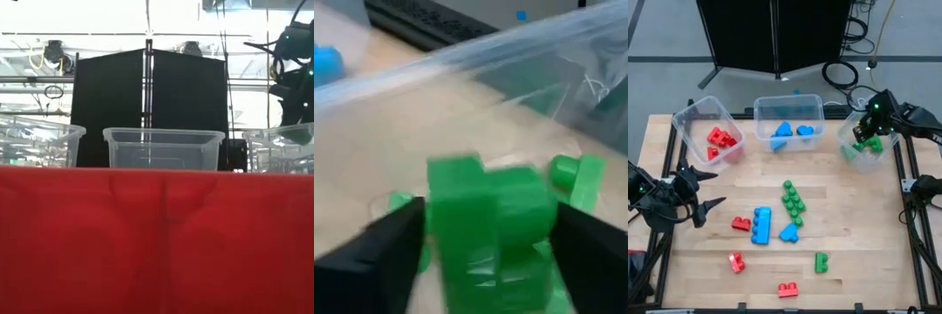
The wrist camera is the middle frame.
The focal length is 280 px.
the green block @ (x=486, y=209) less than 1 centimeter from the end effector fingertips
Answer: No.
